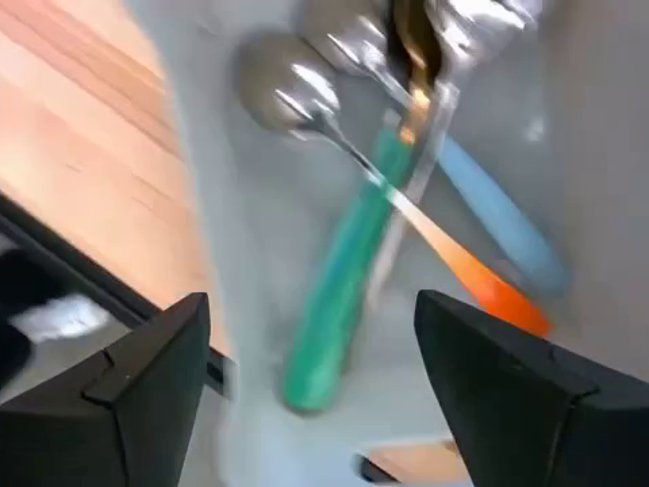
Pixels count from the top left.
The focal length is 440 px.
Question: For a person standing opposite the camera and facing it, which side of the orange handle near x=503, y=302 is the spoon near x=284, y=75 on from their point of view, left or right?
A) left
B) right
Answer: B

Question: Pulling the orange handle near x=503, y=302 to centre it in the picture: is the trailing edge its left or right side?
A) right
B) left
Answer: A

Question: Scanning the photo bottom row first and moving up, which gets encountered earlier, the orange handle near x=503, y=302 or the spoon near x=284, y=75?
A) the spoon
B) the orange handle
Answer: B

